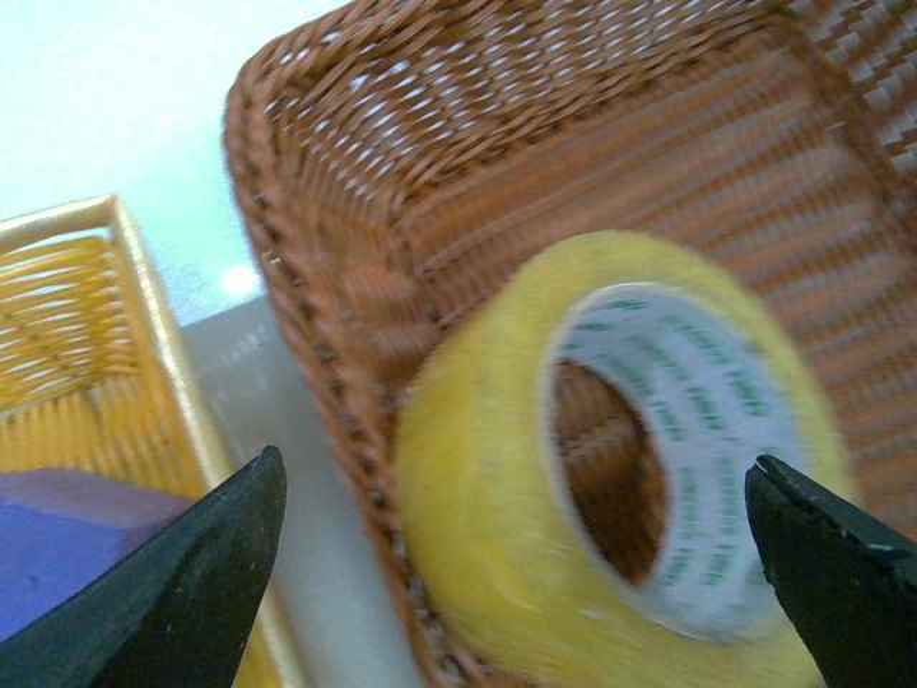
Operator: For the fingers to point straight at the tape at [480, 493], how much horizontal and vertical travel is needed? In centimetres, please.
Robot: left 0.4 centimetres, then down 2.0 centimetres
Operator: whats the distance gripper tips -> the basket at [358, 185]
In centimetres, please.
Robot: 14.8 centimetres
Operator: Approach-axis distance from fingertips to the tape at [480, 493], please. In centimetres, please.
Robot: 1.6 centimetres
